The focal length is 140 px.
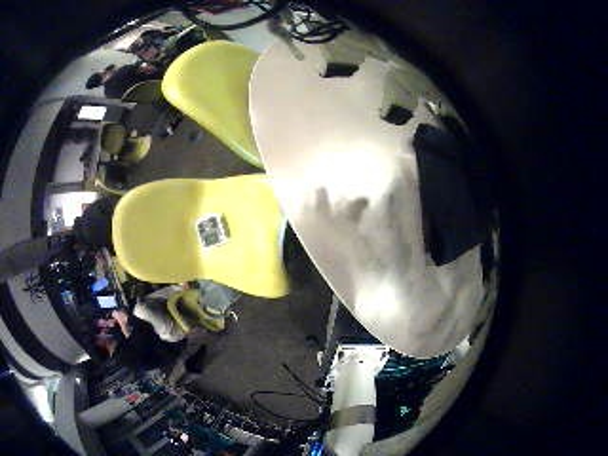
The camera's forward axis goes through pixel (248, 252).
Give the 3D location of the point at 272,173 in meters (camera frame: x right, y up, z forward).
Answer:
(0.037, 0.115, 0.188)

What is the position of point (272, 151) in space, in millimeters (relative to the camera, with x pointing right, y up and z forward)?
(37, 150, 180)

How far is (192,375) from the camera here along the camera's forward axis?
0.821 m

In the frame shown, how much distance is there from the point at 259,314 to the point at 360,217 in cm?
124.7

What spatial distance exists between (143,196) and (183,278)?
39.9cm

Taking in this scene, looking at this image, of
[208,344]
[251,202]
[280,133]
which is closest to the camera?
[280,133]

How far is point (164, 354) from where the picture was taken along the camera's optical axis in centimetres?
76.2

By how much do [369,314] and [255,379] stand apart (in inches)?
78.85

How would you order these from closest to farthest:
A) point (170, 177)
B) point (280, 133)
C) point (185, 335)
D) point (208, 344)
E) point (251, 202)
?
point (280, 133)
point (251, 202)
point (185, 335)
point (208, 344)
point (170, 177)

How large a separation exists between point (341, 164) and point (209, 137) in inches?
62.81

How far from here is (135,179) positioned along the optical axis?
200.8cm

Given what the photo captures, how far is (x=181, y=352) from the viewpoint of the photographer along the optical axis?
0.870m

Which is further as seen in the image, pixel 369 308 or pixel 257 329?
pixel 257 329

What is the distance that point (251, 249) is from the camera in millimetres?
583

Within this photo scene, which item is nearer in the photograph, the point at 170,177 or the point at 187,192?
the point at 187,192

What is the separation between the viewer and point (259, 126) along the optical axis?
178mm

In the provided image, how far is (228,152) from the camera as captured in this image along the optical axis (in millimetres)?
1136

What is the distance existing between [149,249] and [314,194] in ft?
2.033

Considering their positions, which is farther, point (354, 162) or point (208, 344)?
point (208, 344)

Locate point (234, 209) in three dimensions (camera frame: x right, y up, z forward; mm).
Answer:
(-54, 184, 591)

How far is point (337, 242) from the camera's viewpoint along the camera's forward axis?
0.545 feet

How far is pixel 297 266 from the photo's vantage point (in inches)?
39.63

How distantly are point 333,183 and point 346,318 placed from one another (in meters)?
0.459
